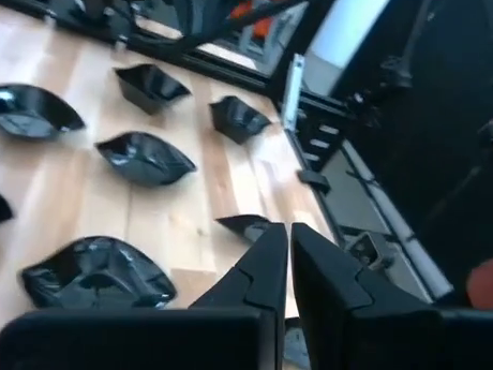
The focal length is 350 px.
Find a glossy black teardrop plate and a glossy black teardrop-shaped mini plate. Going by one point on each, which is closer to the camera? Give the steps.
Glossy black teardrop plate: pixel (143, 157), depth ≈ 38.9 cm
Glossy black teardrop-shaped mini plate: pixel (98, 275), depth ≈ 27.1 cm
Compare the depths: 27.1 < 38.9
Closer: glossy black teardrop-shaped mini plate
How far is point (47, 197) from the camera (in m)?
0.325
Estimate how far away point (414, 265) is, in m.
2.102
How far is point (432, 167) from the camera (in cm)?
219.6
